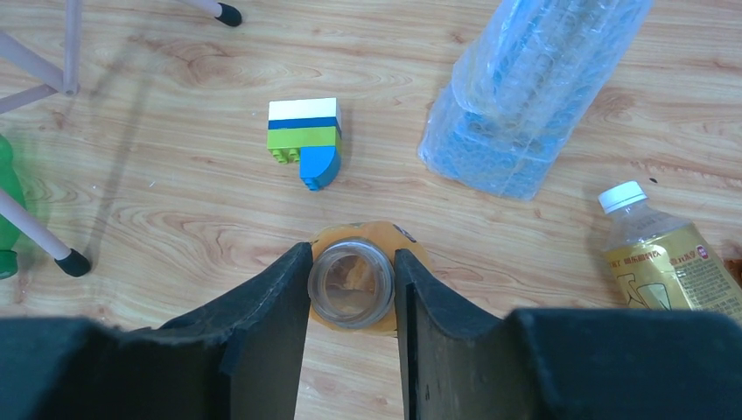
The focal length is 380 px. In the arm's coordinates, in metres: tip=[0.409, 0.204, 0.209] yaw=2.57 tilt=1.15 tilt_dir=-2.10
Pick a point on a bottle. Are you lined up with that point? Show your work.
Bottle: pixel (671, 275)
Spot straight below the gripper: (352, 253)
Error right in the picture ~ 0.203 m
Error up in the picture ~ 0.000 m
Picture right, in the arm's axes = (cos(yaw), sin(yaw)) = (cos(2.57), sin(2.57)) = (-0.841, 0.541)
Picture up, in the arm's axes = (-sin(yaw), cos(yaw)) = (-0.541, -0.841)
Move = error right * picture right + error up * picture up = 0.203 * (-0.841, 0.541) + 0.000 * (-0.541, -0.841) = (-0.171, 0.110) m
Goal = tip + move = (0.409, 0.204) + (-0.171, 0.110) = (0.238, 0.314) m
Distance to move = sqrt((-0.171)**2 + 0.110**2) = 0.203 m
Lined up (within 0.02 m)? 0.203 >= 0.02, so no
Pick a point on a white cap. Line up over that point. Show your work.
White cap: pixel (625, 194)
Spot straight below the gripper: (352, 253)
Error right in the picture ~ 0.193 m
Error up in the picture ~ 0.064 m
Picture right, in the arm's axes = (cos(yaw), sin(yaw)) = (cos(2.57), sin(2.57)) = (-0.841, 0.541)
Picture up, in the arm's axes = (-sin(yaw), cos(yaw)) = (-0.541, -0.841)
Move = error right * picture right + error up * picture up = 0.193 * (-0.841, 0.541) + 0.064 * (-0.541, -0.841) = (-0.197, 0.051) m
Goal = tip + move = (0.409, 0.204) + (-0.197, 0.051) = (0.212, 0.255) m
Distance to move = sqrt((-0.197)**2 + 0.051**2) = 0.203 m
Already lined up (within 0.02 m)? 0.203 >= 0.02, so no
